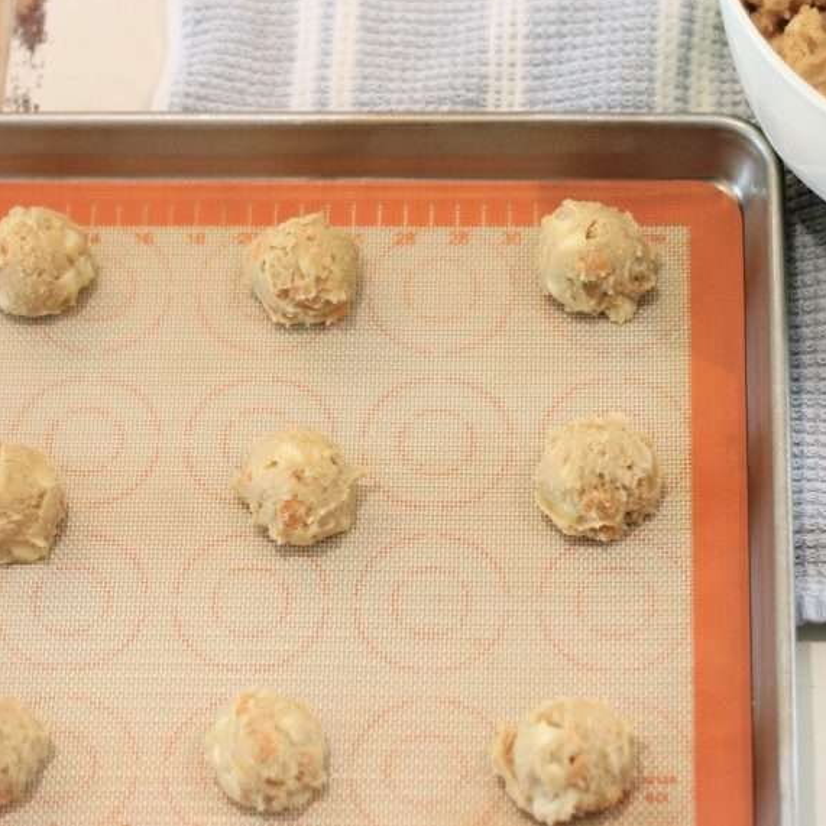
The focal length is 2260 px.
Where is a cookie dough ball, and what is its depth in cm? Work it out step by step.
Pixel: (566, 760)
Edge pixels: (494, 770), (637, 750)
Size in the image = sqrt((637 - 494)**2 + (770 - 750)**2) = 144 px
Physical size ~ 4.7 cm
Depth = focal length * physical size / size in the image = 2260 * 4.7 / 144 = 73.8 cm
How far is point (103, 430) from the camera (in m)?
0.783
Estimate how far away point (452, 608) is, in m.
0.756
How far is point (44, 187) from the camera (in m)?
0.819
